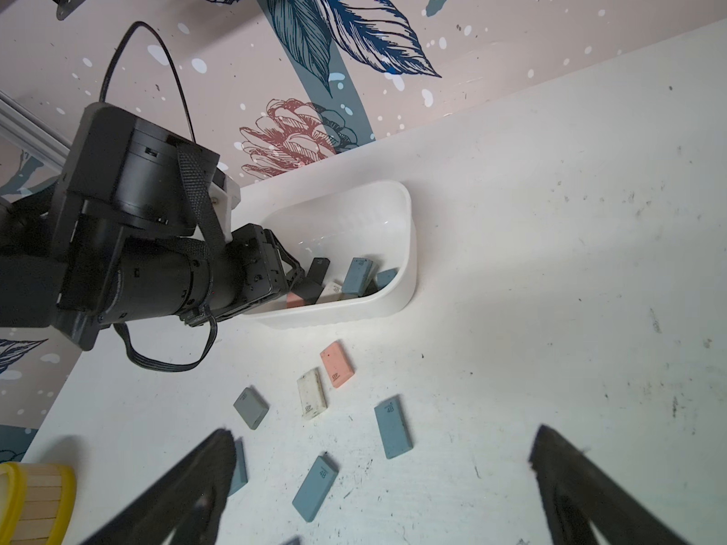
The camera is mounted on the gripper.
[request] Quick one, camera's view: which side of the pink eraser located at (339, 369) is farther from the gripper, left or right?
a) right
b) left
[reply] b)
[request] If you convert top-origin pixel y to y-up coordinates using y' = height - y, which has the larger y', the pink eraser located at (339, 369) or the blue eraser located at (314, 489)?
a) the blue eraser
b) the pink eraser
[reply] b)
